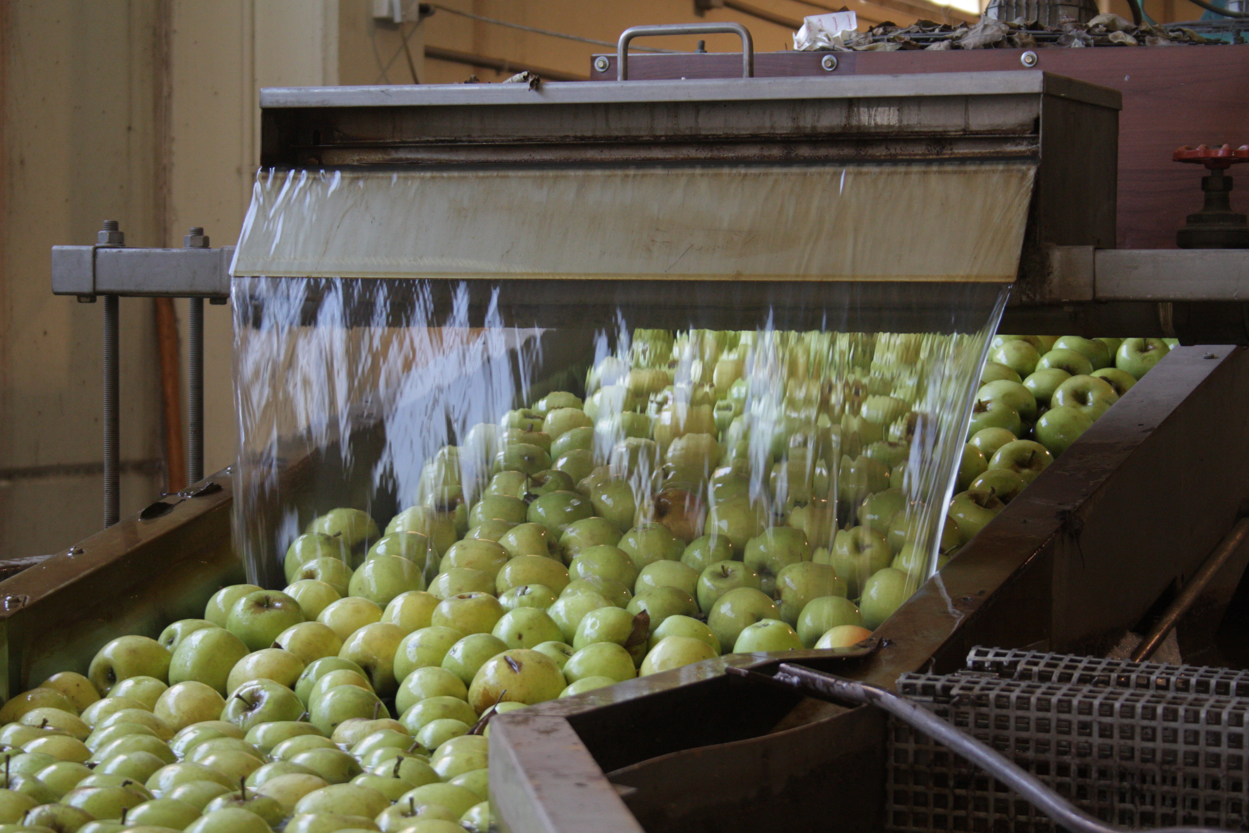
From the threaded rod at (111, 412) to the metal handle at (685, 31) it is 0.9 metres.
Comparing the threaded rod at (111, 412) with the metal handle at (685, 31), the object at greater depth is the threaded rod.
